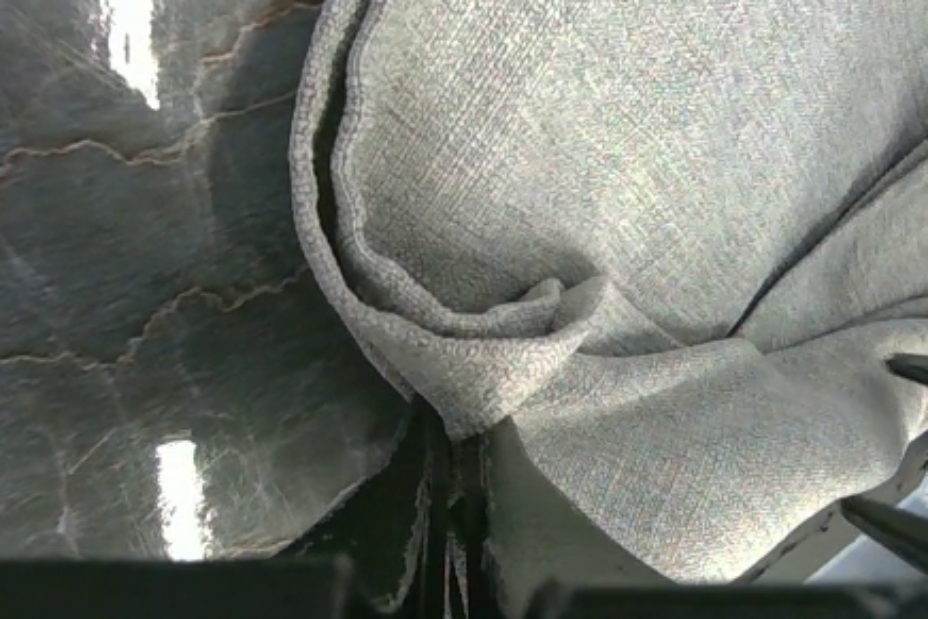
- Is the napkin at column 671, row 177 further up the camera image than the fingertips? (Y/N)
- Y.
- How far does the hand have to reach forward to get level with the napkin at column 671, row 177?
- 4.3 cm.
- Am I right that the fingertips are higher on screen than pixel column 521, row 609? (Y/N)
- Y.
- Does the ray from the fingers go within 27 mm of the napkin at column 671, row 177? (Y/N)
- N.
